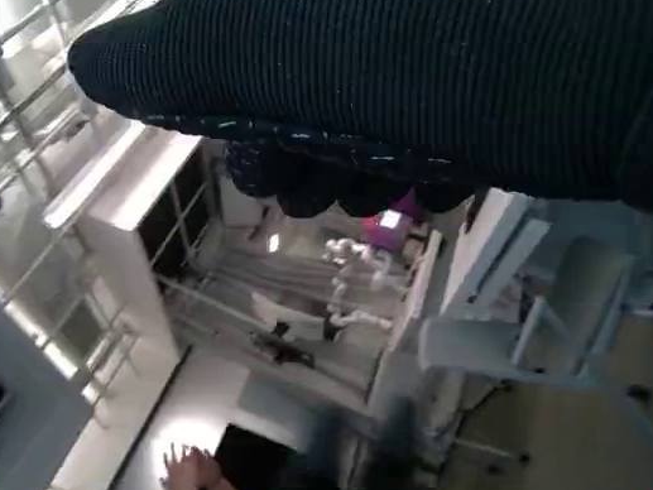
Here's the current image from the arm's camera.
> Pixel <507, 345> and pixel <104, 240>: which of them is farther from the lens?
Pixel <104, 240>.
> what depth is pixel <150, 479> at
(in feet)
Roughly 12.8 ft.
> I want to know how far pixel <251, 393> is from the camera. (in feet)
Roughly 14.3 ft.
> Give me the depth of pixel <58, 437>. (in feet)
Roughly 10.2 ft.
